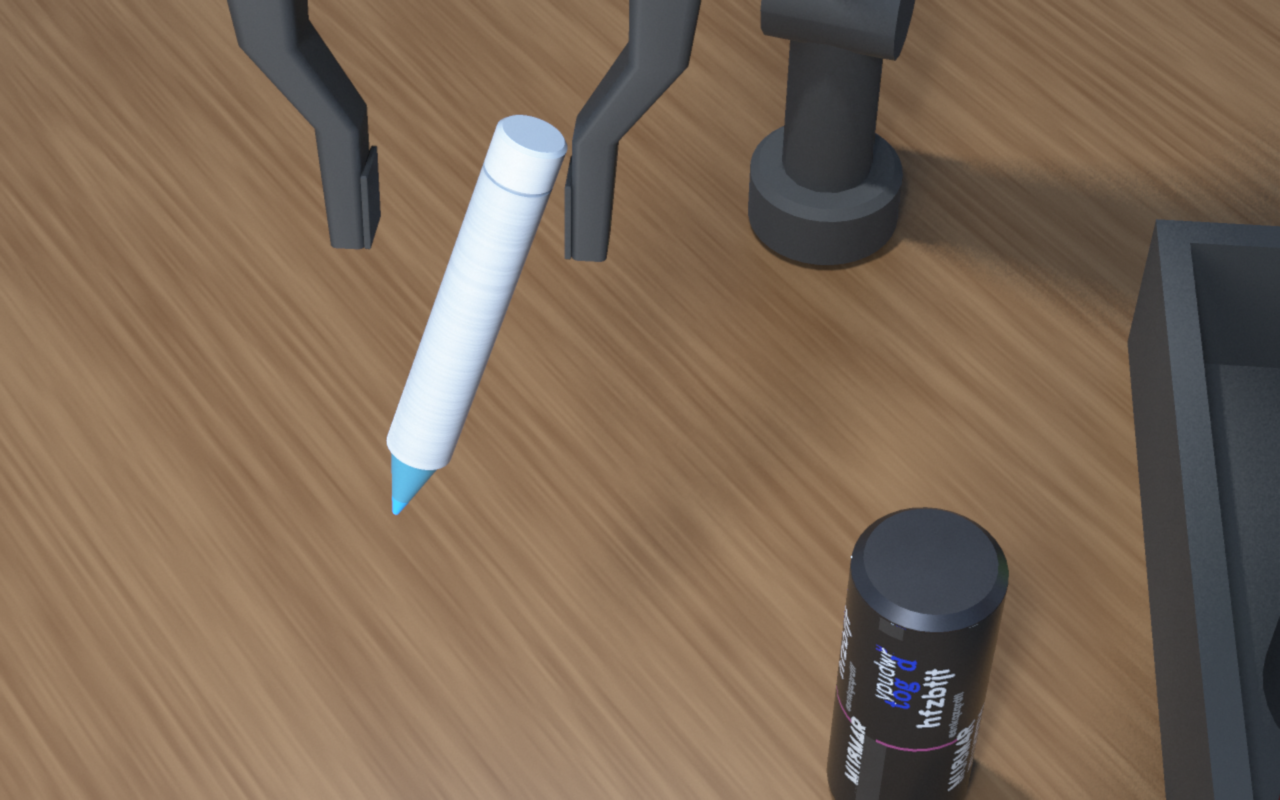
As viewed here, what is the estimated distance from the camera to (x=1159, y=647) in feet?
2.963

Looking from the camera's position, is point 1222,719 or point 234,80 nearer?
point 1222,719

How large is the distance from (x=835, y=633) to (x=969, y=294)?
202 mm

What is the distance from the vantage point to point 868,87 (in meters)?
1.002

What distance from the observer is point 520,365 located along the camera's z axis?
1.017 metres

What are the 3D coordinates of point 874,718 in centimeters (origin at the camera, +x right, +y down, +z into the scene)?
(8.2, 11.1, 80.7)

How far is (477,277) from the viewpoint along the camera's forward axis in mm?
525

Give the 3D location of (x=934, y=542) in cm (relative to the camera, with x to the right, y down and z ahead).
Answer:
(9.9, 4.8, 78.1)

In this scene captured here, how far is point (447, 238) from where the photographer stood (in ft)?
3.513

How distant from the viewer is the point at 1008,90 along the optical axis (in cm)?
114.2

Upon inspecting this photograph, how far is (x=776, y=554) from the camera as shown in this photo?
0.948 metres

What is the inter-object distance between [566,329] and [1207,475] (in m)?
0.297

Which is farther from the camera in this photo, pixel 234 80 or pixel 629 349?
pixel 234 80

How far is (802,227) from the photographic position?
40.95 inches

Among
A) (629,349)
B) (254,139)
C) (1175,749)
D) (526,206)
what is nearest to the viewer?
(526,206)

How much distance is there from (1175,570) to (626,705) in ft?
0.708

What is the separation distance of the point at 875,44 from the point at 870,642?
295 millimetres
